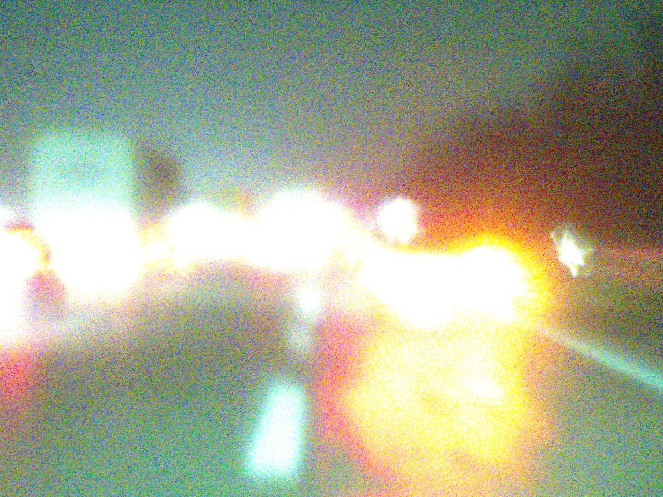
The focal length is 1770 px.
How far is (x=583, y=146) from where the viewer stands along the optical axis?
23910 millimetres

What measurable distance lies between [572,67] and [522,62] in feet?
2.24

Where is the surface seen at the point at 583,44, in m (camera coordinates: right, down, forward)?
(3.39, -2.73, 23.82)

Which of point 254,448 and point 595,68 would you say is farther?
point 595,68

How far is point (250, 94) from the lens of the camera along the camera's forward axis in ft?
78.3

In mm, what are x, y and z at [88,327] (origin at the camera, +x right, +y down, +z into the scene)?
(-3267, 1054, 23958)

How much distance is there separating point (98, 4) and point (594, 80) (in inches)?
265

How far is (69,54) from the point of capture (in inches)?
935

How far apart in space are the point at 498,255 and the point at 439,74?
2.55m

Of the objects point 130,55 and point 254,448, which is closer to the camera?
point 254,448

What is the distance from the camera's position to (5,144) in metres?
23.9

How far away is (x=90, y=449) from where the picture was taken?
12.3 meters

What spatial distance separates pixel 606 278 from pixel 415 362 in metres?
2.83

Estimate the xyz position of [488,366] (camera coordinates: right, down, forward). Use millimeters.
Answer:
(2121, 1590, 23964)

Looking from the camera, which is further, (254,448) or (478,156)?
(478,156)

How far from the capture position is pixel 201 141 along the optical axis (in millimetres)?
23928

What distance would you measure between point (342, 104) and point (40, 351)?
5.23 m

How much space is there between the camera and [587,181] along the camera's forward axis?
24.0 metres

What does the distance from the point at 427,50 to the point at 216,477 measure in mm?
13607

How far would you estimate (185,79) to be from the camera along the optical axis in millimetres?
23914

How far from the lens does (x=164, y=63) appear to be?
23.9 meters
